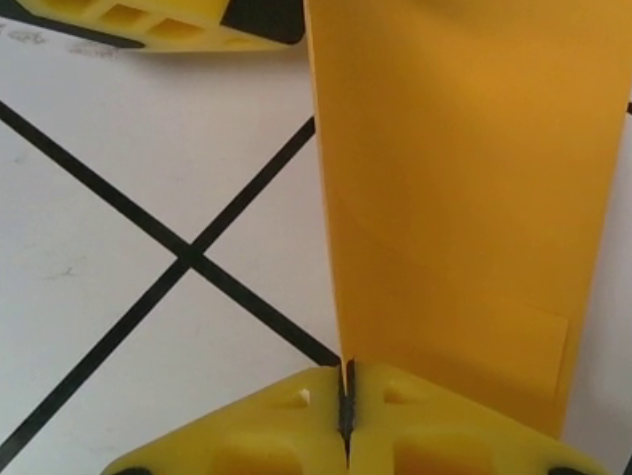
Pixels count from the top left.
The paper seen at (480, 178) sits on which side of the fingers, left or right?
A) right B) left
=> A
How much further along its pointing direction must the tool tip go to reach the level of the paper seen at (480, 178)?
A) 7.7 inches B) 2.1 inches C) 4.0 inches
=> B
